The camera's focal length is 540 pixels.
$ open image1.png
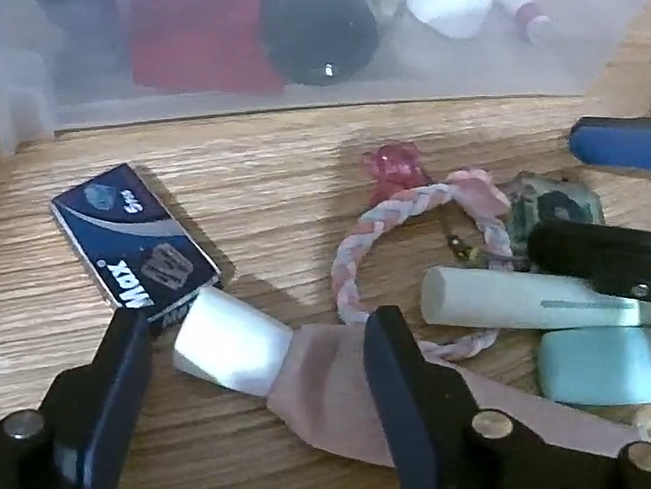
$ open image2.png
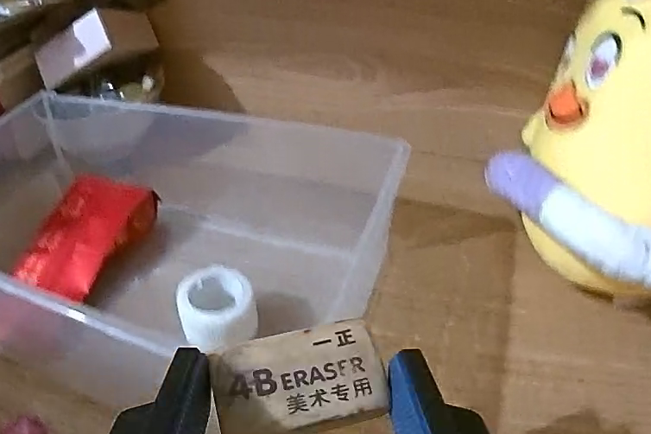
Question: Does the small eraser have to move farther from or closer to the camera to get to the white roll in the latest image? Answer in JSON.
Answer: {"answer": "farther"}

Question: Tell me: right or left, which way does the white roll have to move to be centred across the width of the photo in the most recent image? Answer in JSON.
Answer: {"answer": "right"}

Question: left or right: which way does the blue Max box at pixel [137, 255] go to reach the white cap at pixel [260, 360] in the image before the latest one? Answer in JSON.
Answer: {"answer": "right"}

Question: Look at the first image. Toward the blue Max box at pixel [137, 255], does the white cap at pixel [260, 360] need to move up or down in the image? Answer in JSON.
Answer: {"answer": "up"}

